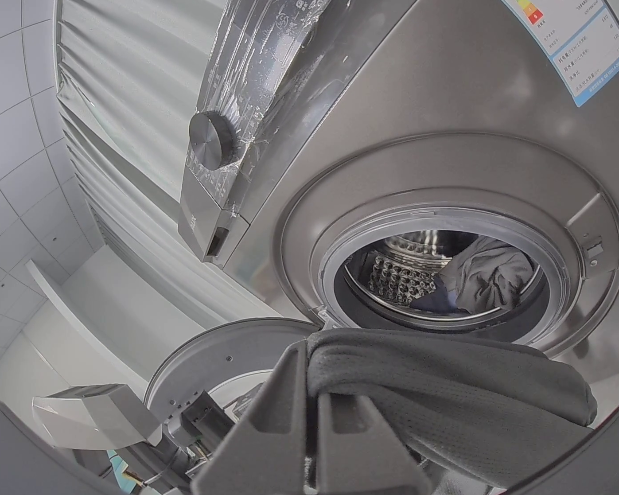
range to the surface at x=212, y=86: 6.8 inches
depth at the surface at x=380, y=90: 5.0 inches
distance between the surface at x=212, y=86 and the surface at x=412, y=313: 19.0 inches
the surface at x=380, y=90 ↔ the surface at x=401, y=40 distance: 1.4 inches
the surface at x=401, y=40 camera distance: 3.9 inches
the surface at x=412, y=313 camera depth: 16.9 inches
